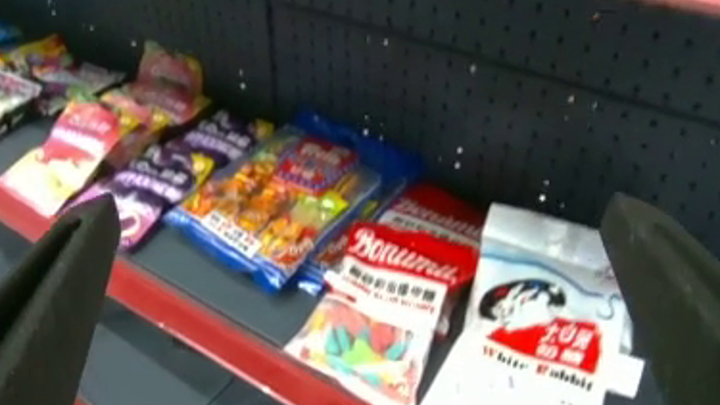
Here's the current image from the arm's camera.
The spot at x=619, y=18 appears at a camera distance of 55.6 centimetres.
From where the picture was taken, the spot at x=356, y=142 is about 74.5 centimetres away.
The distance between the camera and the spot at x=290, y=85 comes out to 79.7 centimetres.
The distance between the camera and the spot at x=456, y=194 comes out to 75.6 centimetres.
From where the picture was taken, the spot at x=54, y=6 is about 98.0 centimetres away.
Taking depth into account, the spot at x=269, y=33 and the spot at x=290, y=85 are 6.7 centimetres apart.
